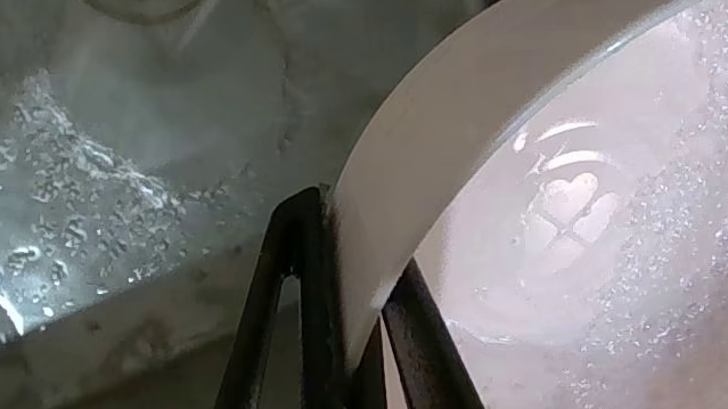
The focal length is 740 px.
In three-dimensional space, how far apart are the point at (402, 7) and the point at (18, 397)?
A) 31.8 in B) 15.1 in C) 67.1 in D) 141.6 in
B
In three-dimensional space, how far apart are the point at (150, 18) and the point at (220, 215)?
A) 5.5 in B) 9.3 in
A
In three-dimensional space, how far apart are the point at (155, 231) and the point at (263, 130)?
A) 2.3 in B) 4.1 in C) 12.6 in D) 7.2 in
B
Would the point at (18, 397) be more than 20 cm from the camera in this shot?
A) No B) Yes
B
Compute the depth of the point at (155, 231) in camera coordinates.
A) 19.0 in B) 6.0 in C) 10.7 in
A
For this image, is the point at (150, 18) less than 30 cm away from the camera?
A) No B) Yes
A
